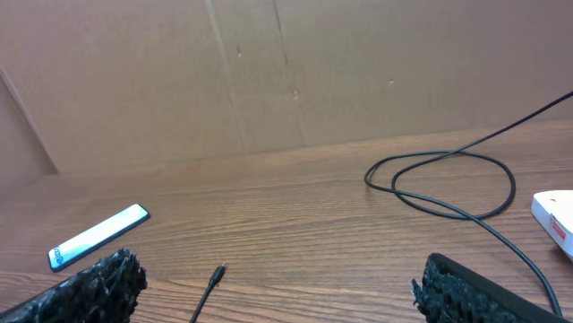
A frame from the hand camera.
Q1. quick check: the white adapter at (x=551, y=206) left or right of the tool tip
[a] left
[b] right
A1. [b]

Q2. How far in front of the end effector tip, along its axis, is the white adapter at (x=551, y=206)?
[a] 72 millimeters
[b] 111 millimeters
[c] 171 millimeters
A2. [c]

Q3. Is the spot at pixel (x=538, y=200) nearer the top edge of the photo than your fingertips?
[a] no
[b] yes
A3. [b]

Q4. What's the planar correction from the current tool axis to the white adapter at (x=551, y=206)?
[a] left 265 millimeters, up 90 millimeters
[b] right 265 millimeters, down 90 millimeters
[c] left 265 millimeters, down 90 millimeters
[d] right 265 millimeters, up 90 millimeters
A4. [b]

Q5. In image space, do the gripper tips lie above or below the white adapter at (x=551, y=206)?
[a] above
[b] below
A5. [b]

